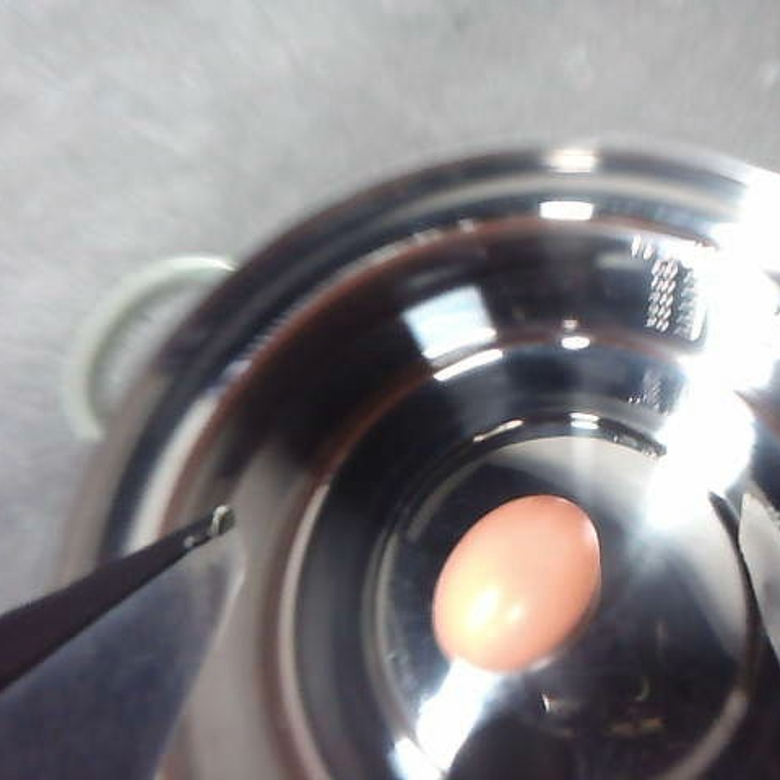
For the egg at column 517, row 582, the width is 6 cm.
The distance from the camera to the egg at column 517, row 582 is 21 cm.
